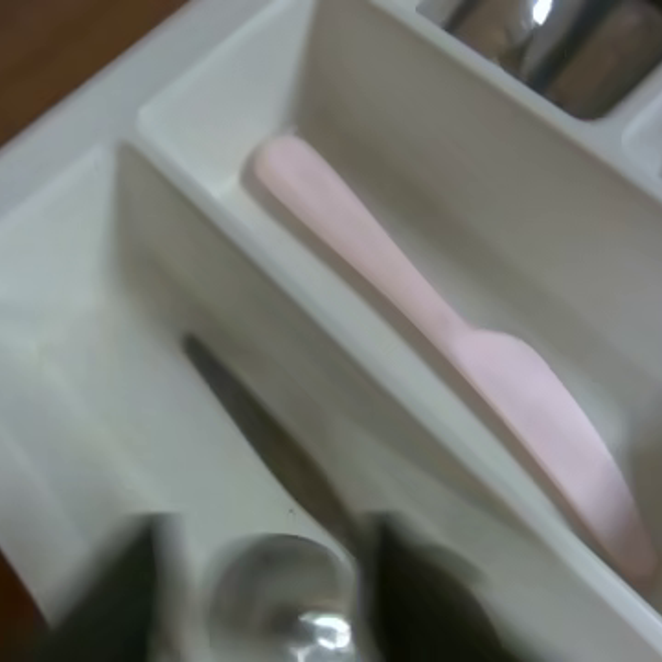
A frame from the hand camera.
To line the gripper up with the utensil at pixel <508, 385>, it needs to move 7.1 cm right.
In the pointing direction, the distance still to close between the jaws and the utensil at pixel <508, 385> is 8.1 cm.
